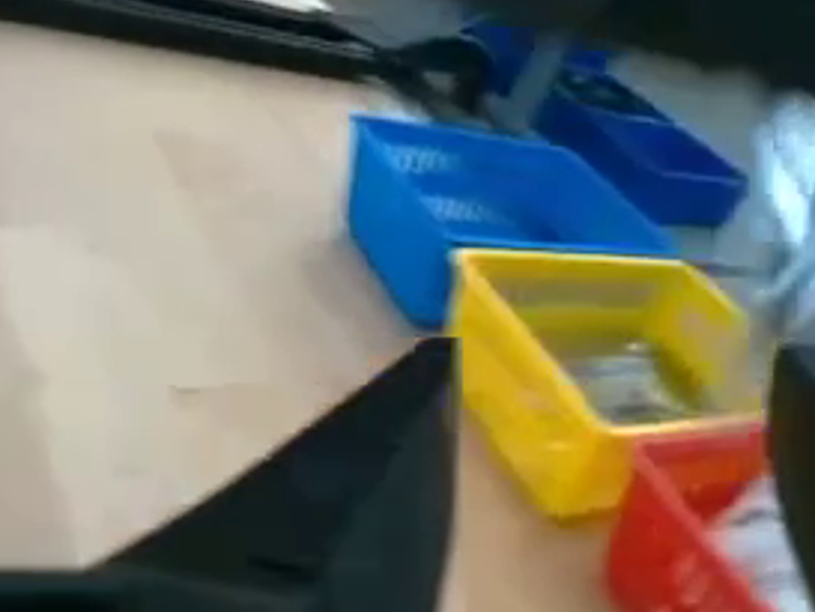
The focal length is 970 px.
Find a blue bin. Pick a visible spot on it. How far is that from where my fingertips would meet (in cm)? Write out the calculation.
Where the fingertips would meet: at (610, 376), depth ≈ 10.9 cm
Blue bin: at (661, 162), depth ≈ 332.7 cm
Forward = object depth - fingertip depth = 332.7 - 10.9 = 321.8 cm
Right of the fingertips ≈ 48.7 cm
Down from the fingertips ≈ -18.6 cm
Straight-line distance = sqrt(forward^2 + right^2 + down^2) = sqrt(321.8^2 + 48.7^2 + (-18.6)^2) = 326.0 cm
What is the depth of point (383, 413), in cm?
8.4
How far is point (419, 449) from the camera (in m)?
0.08
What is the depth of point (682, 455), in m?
0.35
